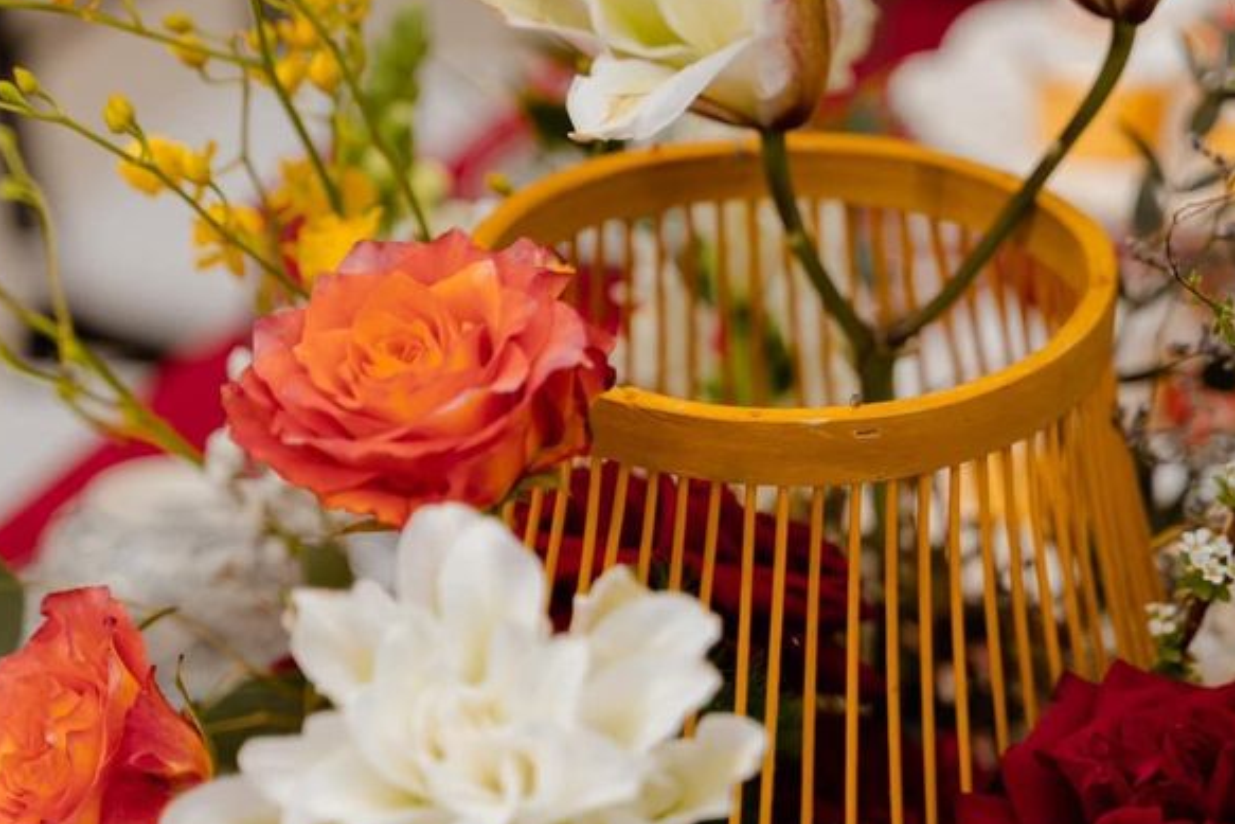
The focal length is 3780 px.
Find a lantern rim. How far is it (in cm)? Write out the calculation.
Location: (837, 428)
Opposite edges: (477, 236), (1108, 348)
Span in the image = sqrt((1108 - 477)^2 + (348 - 236)^2) = 641 px
Real span ≈ 15.6 cm
Depth = focal length * real span / span in the image = 3780 * 15.6 / 641 = 92.0 cm
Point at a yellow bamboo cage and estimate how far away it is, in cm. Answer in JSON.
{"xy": [833, 583], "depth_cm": 92.7}
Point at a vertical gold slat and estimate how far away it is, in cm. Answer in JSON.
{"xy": [810, 769], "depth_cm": 90.8}
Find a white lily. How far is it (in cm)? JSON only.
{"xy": [475, 776], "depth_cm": 74.5}
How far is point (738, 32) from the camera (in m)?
0.915
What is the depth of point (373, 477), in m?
0.821
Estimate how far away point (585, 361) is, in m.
0.834
